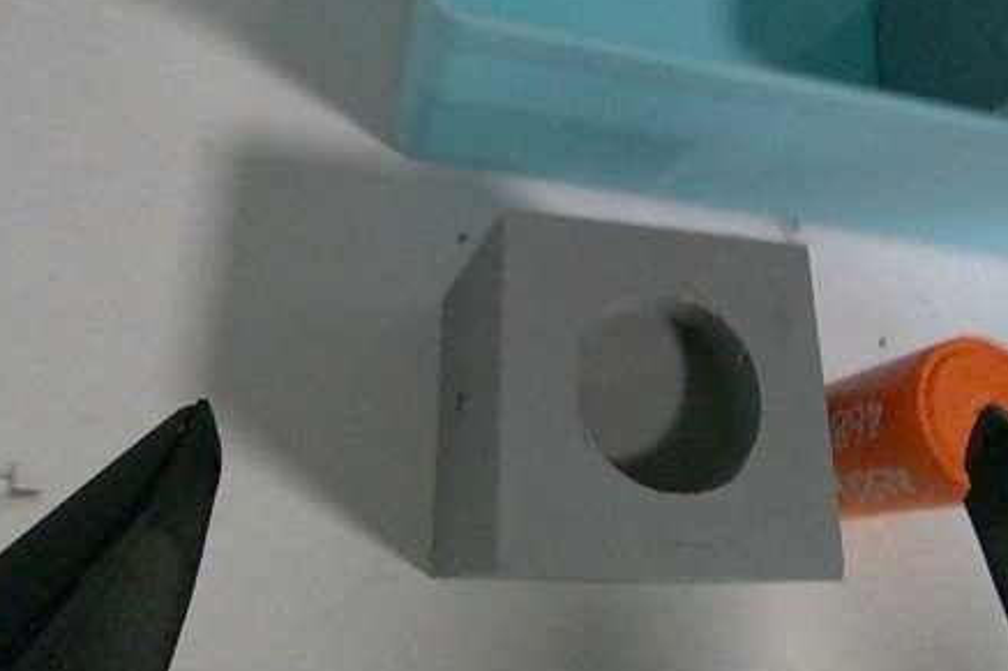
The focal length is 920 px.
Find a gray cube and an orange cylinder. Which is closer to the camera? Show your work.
Gray cube: pixel (575, 473), depth ~ 21.2 cm
Orange cylinder: pixel (903, 416), depth ~ 25.2 cm
Comparison: 21.2 < 25.2
Closer: gray cube
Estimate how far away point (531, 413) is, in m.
0.21
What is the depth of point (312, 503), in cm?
27.5
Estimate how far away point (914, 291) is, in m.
0.36
